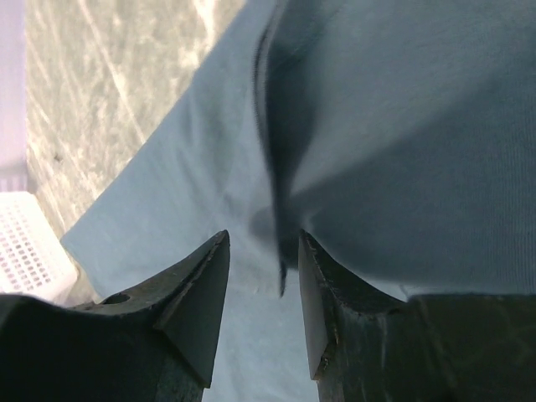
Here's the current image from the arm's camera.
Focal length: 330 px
Along the line the hand is pointing, how far ahead of the fingertips does the blue shirt located at x=402, y=126 lie? Measure in centimetres. Answer: ~1.5 cm
Give the lateral move that would center the gripper on the blue shirt located at x=402, y=126. Measure in centimetres. Answer: Right 5.1 cm
